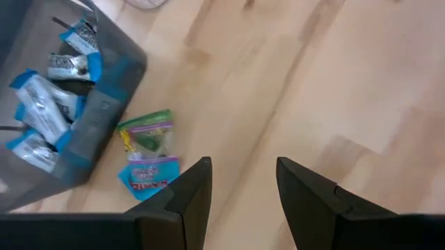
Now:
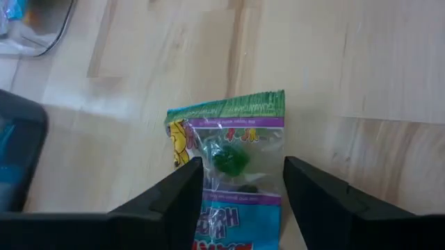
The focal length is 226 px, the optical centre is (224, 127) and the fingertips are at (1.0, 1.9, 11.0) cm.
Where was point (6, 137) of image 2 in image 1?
[119, 68]
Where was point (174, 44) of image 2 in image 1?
[253, 49]
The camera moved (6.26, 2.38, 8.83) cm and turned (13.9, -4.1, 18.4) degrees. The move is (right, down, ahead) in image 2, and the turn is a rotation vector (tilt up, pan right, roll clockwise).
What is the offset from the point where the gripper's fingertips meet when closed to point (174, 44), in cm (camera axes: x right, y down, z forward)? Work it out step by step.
In image 1: (253, 49)
Lens distortion: small
Corrected for the turn = (253, 49) rotated by (-13.9, 4.1, -18.4) degrees = (251, 98)
Shift in x = 251 - 174 = 77 px
Pixels from centre = 251 - 224 = 27 px
Depth = (focal length * move right - pixels from centre * move ahead) / shift = (226 * 6.26 - 27 * 8.83) / 77 = (1414.76 - 238.41) / 77 = 1176.35 / 77 = 15.3 cm
Right of the camera = (x - centre x) * depth / focal length = (174 - 224) * 15.3 / 226 = -3.4 cm
Down from the camera = (y - centre y) * depth / focal length = (44 - 127) * 15.3 / 226 = -5.6 cm
From the fingertips = (right, down, depth) - fingertips = (-3.4, -5.6, 15.3) - (1.0, 1.9, 11.0) = (-4.4, -7.5, 4.3) cm
Is that point where the fingertips would close? no
